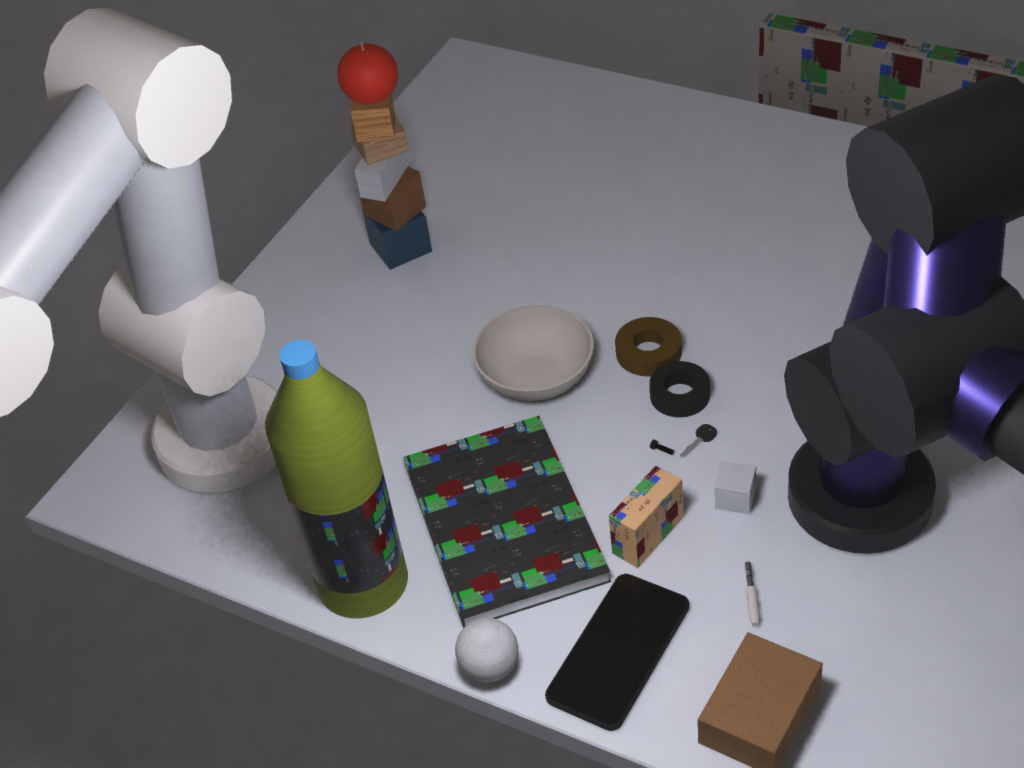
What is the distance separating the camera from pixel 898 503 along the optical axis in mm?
1437

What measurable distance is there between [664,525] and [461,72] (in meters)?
0.82

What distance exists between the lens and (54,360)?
3070 mm

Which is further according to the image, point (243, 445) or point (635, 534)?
point (243, 445)

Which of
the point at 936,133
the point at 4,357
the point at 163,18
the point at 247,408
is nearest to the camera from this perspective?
the point at 936,133

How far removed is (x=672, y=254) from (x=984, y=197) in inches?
27.40

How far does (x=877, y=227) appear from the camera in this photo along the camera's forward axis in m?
1.14

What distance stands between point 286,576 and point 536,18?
8.184 feet

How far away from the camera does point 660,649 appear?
1385mm

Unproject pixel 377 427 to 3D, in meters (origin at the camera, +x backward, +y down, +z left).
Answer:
(-1.618, 0.045, 0.141)

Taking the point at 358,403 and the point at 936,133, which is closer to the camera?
the point at 936,133

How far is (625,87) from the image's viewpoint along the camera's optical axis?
1.98 m

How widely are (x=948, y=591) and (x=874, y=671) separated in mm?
113

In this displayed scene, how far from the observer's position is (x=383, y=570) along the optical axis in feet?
4.65

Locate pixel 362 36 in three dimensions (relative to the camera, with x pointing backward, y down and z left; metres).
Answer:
(-3.754, -0.843, 0.363)

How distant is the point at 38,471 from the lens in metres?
2.87

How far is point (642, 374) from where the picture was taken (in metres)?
1.63
